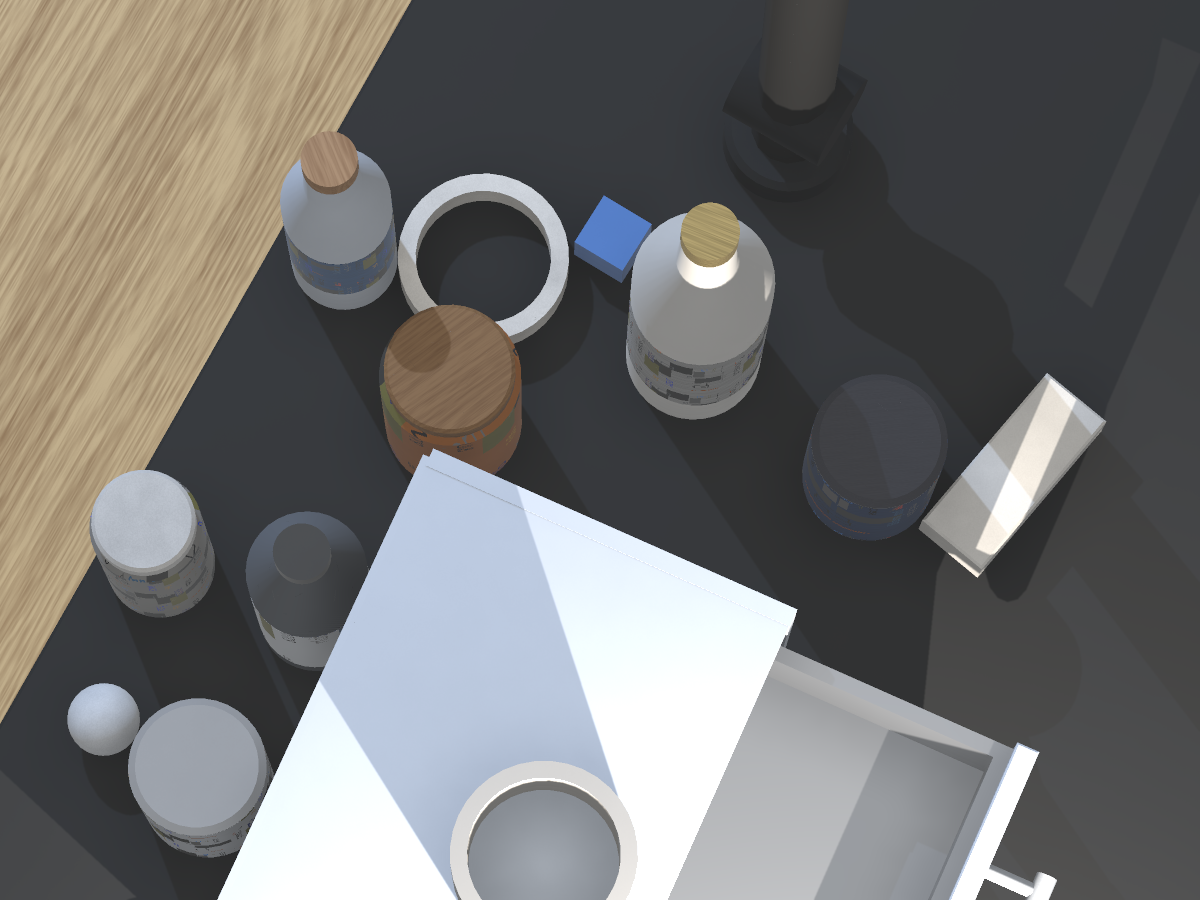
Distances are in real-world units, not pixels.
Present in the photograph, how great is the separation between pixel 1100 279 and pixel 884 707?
397 mm

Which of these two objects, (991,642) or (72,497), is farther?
(72,497)

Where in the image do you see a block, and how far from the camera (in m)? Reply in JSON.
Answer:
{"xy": [1012, 475], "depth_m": 2.965}

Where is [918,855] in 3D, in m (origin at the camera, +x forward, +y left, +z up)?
(2.769, -0.165, -0.210)

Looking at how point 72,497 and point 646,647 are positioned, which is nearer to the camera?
point 646,647

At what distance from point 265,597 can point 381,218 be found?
21.6 cm

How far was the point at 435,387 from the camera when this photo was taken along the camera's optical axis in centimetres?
284.8

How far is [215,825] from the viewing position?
2.844 meters

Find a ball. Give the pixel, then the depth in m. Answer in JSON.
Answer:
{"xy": [103, 719], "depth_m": 2.924}

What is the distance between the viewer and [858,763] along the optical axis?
277.7cm

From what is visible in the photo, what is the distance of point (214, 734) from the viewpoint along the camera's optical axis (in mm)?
2852

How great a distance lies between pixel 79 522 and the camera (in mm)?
3792

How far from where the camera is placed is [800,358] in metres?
3.007

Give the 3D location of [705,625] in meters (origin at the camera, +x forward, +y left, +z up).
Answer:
(2.705, -0.053, -0.089)

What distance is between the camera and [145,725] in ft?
9.369

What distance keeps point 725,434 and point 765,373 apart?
0.042 m

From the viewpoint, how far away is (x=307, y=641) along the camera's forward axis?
2.864 m

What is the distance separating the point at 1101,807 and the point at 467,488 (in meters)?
0.459
